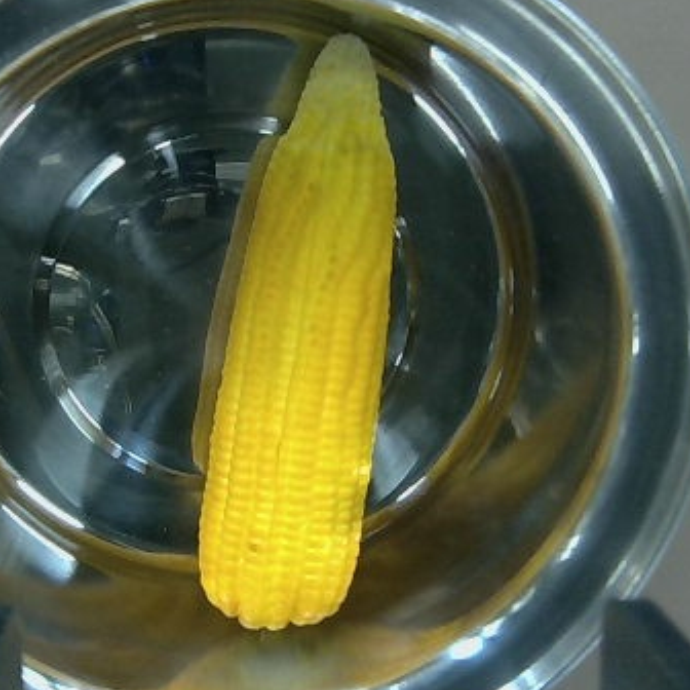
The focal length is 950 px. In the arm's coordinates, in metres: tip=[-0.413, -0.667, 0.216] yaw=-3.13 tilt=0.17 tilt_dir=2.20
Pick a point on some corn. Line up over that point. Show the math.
Corn: pixel (294, 415)
Going straight down, the gripper lands at: (226, 369)
Gap right in the picture ≈ 0.019 m
Gap up in the picture ≈ -0.011 m
Picture right, in the arm's axes = (cos(yaw), sin(yaw)) = (cos(-3.13), sin(-3.13)) = (-1.000, -0.012)
Picture up, in the arm's axes = (-sin(yaw), cos(yaw)) = (0.012, -1.000)
Move = gap right × picture right + gap up × picture up = 0.019 × (-1.000, -0.012) + (-0.011) × (0.012, -1.000) = (-0.019, 0.011) m
Target = tip + move = (-0.413, -0.667) + (-0.019, 0.011) = (-0.432, -0.656) m
Length of the move = √((-0.019)² + 0.011²) = 0.022 m
Lined up already (within 0.02 m)? 0.022 ≥ 0.02, so no
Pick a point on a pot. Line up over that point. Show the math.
Pot: pixel (21, 200)
Going straight down, the gripper lands at: (226, 369)
Gap right in the picture ≈ -0.061 m
Gap up in the picture ≈ 0.048 m
Picture right, in the arm's axes = (cos(yaw), sin(yaw)) = (cos(-3.13), sin(-3.13)) = (-1.000, -0.012)
Picture up, in the arm's axes = (-sin(yaw), cos(yaw)) = (0.012, -1.000)
Move = gap right × picture right + gap up × picture up = -0.061 × (-1.000, -0.012) + 0.048 × (0.012, -1.000) = (0.062, -0.047) m
Target = tip + move = (-0.413, -0.667) + (0.062, -0.047) = (-0.351, -0.714) m
Length of the move = √(0.062² + (-0.047)²) = 0.078 m
Lined up already (within 0.02 m)? 0.078 ≥ 0.02, so no
